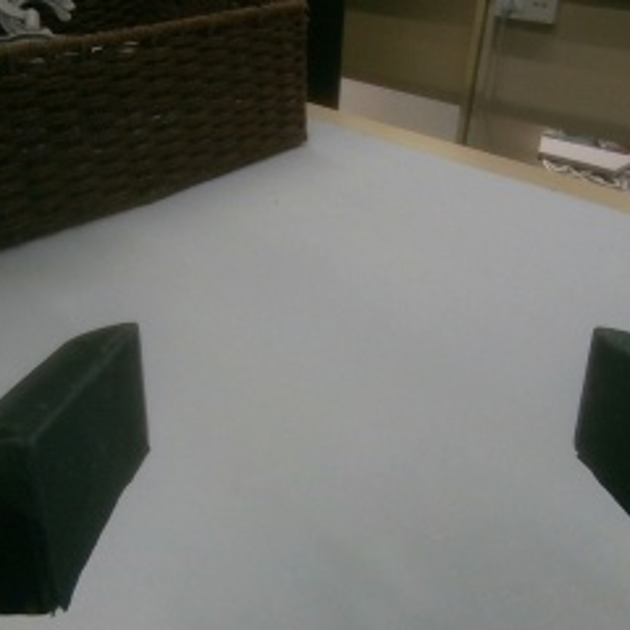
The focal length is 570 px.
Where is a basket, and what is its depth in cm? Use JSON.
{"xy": [82, 122], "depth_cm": 38.2}
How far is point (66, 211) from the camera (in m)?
0.396
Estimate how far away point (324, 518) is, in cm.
21.9
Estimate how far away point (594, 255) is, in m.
0.381
